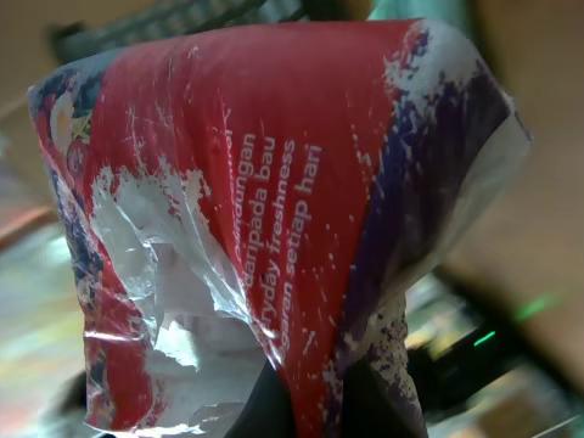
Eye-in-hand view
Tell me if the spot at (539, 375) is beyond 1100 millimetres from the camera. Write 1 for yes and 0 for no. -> 0
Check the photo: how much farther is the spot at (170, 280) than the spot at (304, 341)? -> 28 millimetres
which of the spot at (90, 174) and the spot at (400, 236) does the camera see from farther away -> The spot at (90, 174)
